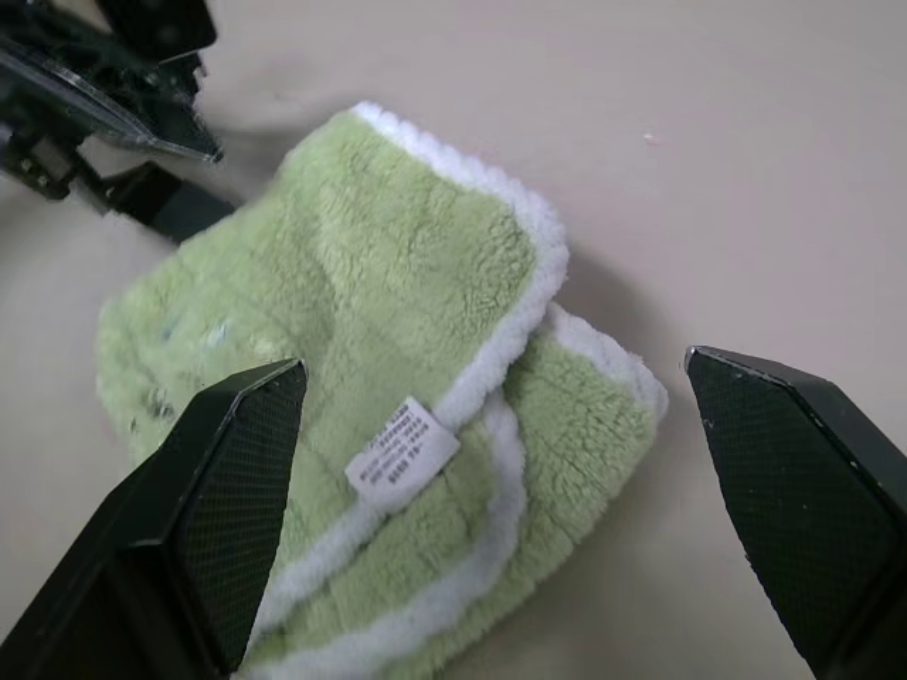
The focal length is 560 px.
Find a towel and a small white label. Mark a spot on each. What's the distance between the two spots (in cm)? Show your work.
Towel: at (381, 326), depth ≈ 16.7 cm
Small white label: at (404, 449), depth ≈ 14.5 cm
Difference across the image ≈ 3.3 cm
Depth difference = 16.7 − 14.5 = 2.2 cm
Distance = √(difference across the image² + depth difference²) = √(3.3² + 2.2²) = 4.0 cm
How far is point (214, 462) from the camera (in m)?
0.066
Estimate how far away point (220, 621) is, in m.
0.066
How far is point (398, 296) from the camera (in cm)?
16.9
